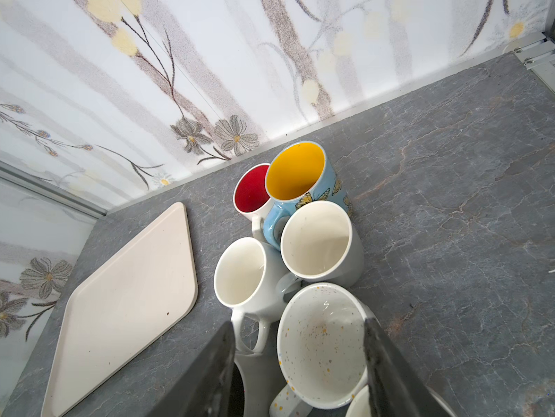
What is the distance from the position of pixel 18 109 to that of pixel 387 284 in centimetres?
79.1

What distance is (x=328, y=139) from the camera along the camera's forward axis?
1.447 ft

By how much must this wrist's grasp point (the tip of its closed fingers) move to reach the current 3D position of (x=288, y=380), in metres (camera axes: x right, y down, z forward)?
(0.003, 0.091, 0.111)

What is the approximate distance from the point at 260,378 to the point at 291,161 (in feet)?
0.756

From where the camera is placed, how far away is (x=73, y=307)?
63.1 centimetres

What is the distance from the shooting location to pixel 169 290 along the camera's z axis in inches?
18.79

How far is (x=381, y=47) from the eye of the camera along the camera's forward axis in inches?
15.19

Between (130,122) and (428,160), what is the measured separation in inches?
24.00

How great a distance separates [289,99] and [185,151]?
301 mm

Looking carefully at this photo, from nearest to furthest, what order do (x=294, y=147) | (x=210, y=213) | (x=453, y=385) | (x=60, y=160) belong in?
1. (x=453, y=385)
2. (x=294, y=147)
3. (x=210, y=213)
4. (x=60, y=160)

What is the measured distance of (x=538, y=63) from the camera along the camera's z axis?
0.309 metres

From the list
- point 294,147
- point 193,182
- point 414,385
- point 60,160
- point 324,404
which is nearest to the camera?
point 414,385

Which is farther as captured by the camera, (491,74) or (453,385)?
(491,74)

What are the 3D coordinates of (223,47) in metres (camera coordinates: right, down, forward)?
(-0.093, -0.266, 0.416)

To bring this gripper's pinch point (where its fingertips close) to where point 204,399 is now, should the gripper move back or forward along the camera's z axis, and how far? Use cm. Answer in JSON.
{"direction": "back", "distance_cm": 2.3}

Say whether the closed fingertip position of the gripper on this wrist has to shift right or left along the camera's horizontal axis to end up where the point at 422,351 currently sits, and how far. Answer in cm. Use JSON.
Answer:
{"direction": "right", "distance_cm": 14.4}

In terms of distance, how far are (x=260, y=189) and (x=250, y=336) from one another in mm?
206

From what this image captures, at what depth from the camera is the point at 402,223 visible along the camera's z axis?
0.988 ft

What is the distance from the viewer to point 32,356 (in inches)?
25.01

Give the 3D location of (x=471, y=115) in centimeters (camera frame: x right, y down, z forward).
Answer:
(28.3, -12.7, 31.4)

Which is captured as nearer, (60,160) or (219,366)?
(219,366)

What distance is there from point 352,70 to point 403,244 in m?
0.313

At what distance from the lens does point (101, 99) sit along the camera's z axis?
0.520m

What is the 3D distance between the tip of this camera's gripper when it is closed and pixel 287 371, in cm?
14.8

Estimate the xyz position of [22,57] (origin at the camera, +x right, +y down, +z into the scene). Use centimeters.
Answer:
(-45.9, -25.6, 46.2)

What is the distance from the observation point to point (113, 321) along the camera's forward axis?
525mm

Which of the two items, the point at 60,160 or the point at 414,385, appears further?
the point at 60,160
